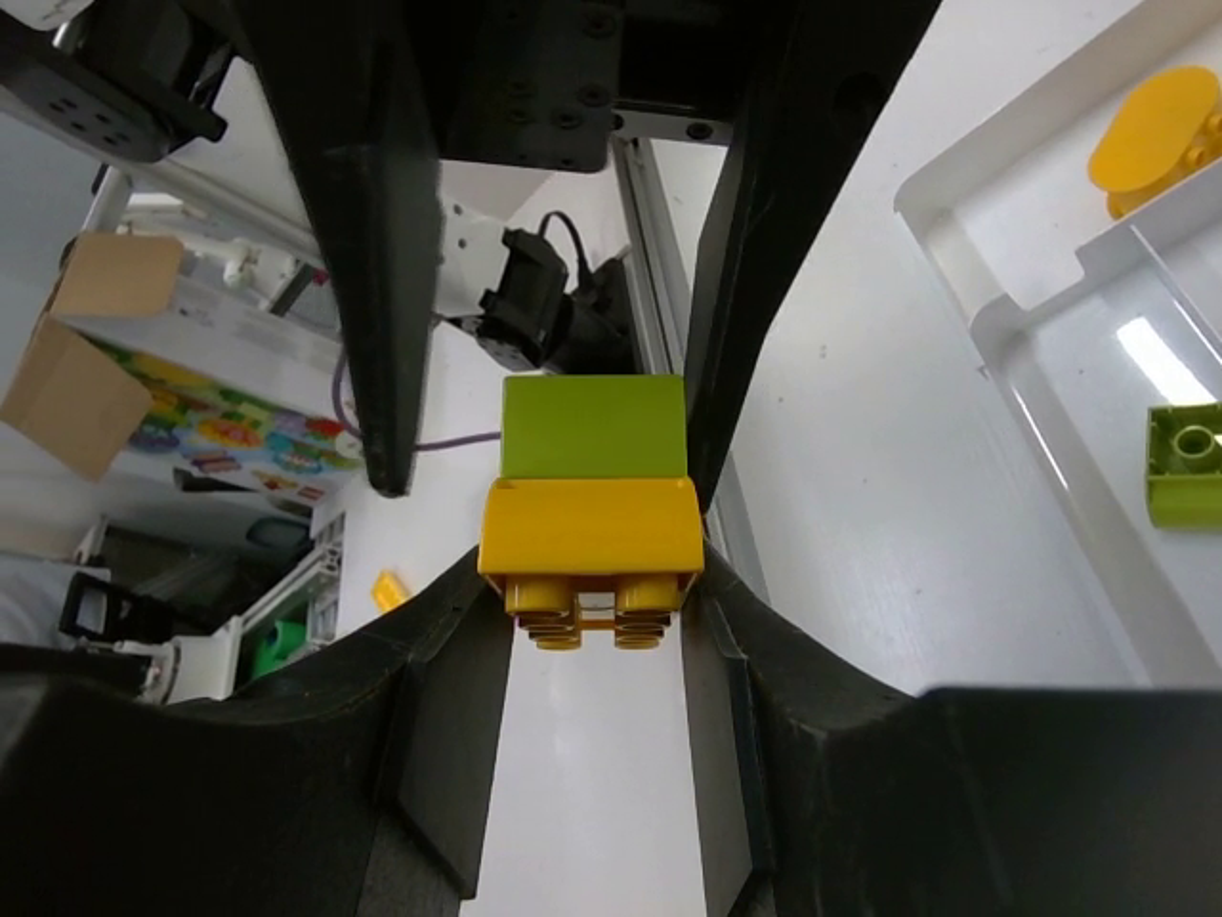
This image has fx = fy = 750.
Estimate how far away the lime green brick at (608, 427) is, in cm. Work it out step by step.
True size ≈ 3.1 cm
Edges: (503, 427), (684, 427)
Size in pixels = 684 - 503 = 181 px
Distance = focal length · true size / size in pixels = 750 · 3.1 / 181 = 12.8 cm
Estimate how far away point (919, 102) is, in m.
0.485
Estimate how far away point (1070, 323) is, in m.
0.363
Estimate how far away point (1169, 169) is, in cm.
32.5
